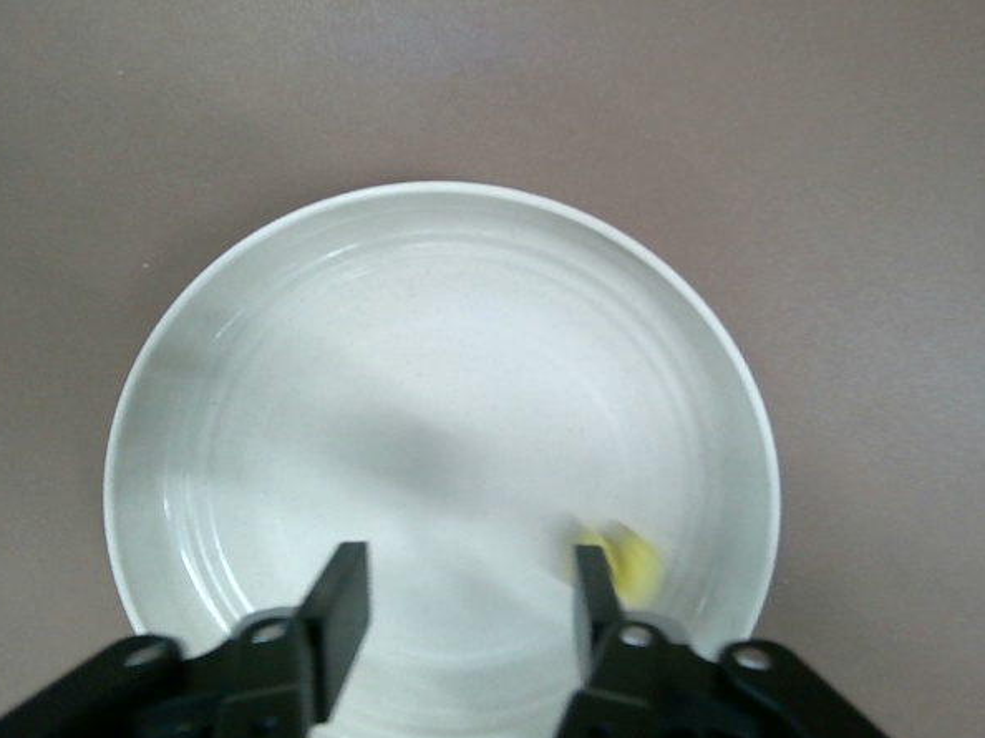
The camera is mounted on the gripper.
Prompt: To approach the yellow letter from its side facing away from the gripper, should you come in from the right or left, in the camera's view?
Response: Right

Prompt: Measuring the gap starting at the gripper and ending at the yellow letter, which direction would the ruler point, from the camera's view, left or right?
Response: Right

